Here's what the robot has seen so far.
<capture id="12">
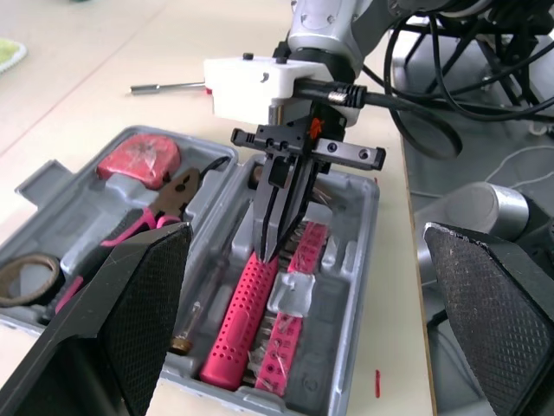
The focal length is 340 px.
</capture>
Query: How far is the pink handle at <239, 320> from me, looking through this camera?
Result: 20.1 cm
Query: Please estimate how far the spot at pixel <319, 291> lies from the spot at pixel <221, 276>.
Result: 6.6 cm
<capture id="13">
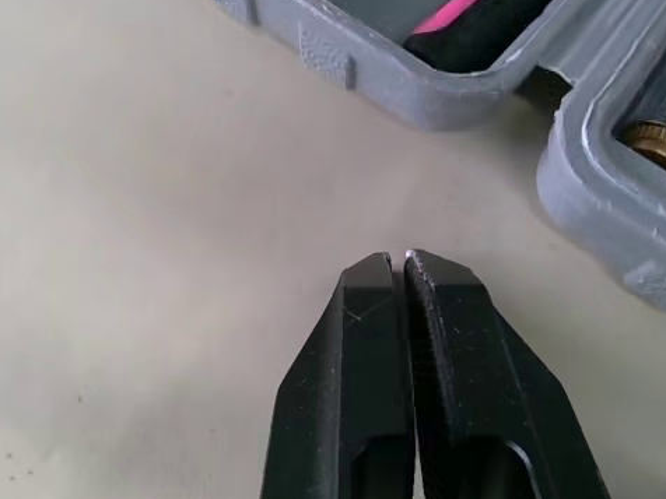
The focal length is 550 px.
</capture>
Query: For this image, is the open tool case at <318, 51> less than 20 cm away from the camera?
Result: yes
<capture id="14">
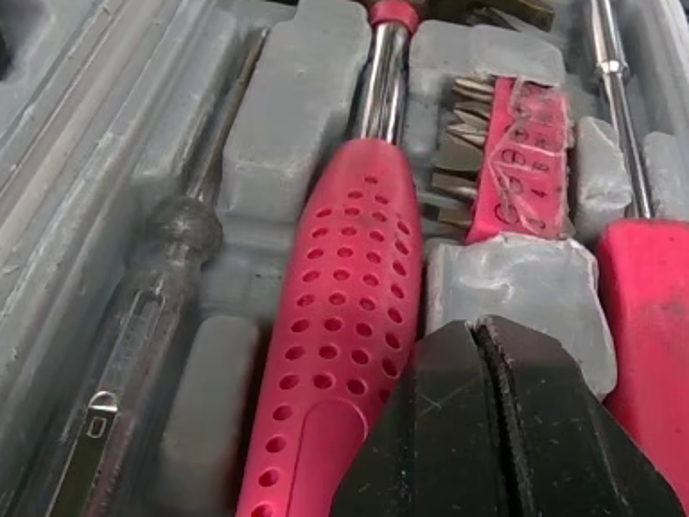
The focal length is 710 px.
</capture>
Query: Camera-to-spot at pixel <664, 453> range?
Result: 9.4 cm
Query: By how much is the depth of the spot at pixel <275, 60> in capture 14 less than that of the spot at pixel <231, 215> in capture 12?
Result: 10.5 cm
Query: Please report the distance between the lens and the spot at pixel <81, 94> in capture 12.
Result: 40.1 cm
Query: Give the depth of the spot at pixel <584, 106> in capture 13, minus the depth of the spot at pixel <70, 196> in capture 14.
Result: -2.3 cm
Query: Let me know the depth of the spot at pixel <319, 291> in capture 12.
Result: 22.7 cm
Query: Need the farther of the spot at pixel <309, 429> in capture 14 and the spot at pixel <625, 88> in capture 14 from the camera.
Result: the spot at pixel <625, 88> in capture 14
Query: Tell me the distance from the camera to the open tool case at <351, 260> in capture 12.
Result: 23.1 cm
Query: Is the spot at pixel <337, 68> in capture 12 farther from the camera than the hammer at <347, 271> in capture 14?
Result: yes
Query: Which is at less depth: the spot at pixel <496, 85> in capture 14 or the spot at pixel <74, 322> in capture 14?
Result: the spot at pixel <74, 322> in capture 14
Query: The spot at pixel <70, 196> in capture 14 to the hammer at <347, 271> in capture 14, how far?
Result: 4.5 cm
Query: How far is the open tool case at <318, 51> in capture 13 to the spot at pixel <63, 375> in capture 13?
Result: 7.6 cm
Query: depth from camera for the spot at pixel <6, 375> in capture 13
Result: 10.3 cm
